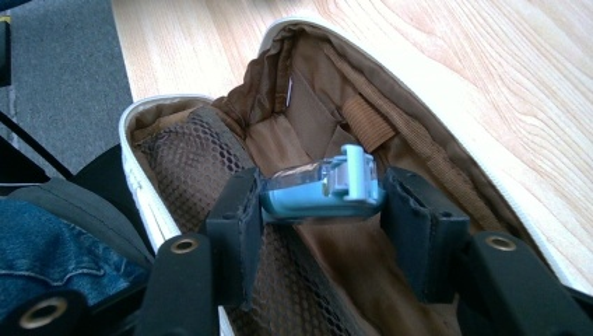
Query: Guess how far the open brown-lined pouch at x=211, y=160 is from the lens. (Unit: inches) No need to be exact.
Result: I'd say 6 in.
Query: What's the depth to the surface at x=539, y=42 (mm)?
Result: Somewhere near 255 mm.
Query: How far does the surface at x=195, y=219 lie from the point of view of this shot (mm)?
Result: It's roughly 139 mm from the lens.
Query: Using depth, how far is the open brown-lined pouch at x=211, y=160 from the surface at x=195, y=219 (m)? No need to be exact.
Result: I get 0.03 m.
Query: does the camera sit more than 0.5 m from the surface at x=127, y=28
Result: nope
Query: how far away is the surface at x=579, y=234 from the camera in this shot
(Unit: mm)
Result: It's about 197 mm away.
